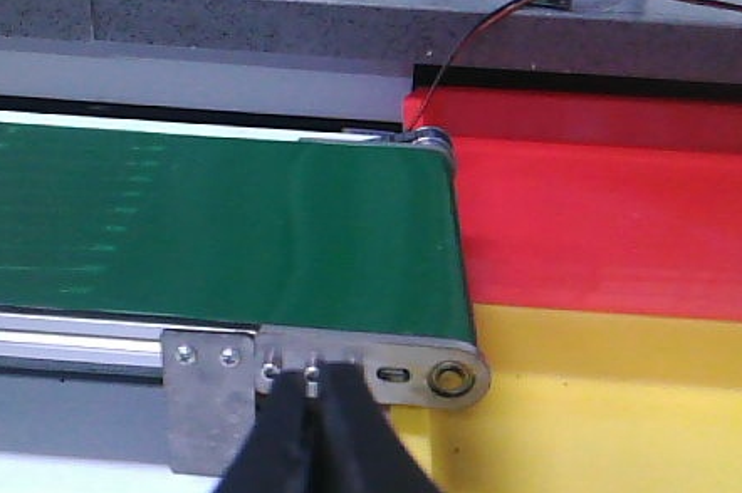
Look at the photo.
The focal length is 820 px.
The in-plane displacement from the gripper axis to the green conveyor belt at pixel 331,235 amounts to 5 mm right and 61 mm down.
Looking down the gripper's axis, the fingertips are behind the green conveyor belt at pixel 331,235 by 221 mm.
